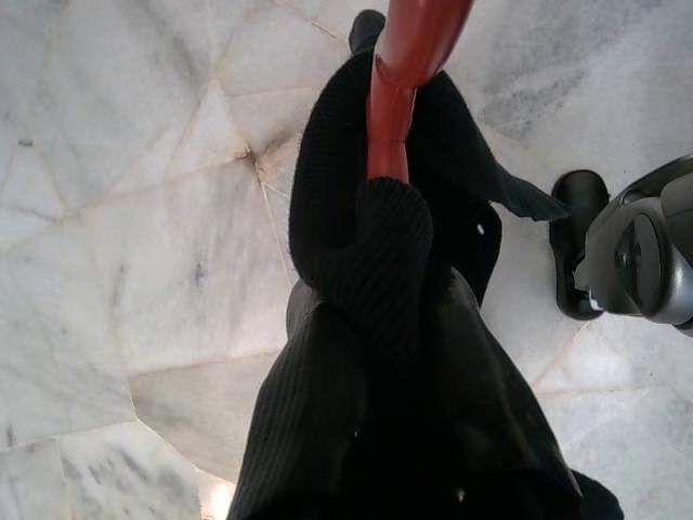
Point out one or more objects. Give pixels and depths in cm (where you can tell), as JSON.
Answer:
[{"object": "red hanger", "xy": [402, 64]}, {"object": "black knitted garment", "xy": [380, 359], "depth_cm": 6.6}]

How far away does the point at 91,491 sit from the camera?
867 mm

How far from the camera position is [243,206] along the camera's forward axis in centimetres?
69.7

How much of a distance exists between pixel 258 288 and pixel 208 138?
0.25 meters

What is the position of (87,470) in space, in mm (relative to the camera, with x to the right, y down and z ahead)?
(-511, 407, 863)

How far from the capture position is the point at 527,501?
8.0cm

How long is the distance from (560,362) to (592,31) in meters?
0.45

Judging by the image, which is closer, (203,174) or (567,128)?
(567,128)

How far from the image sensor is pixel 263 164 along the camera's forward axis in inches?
26.68

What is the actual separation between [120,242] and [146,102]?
24.3 centimetres

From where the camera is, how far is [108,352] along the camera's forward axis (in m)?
0.81

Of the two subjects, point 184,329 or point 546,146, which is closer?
point 546,146

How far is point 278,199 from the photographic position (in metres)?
0.68

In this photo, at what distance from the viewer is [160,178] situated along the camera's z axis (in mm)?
730

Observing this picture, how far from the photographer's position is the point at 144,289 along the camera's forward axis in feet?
2.52

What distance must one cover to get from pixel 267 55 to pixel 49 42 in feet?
1.35

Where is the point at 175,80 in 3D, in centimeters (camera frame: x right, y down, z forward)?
(-27.6, -29.3, 70.3)
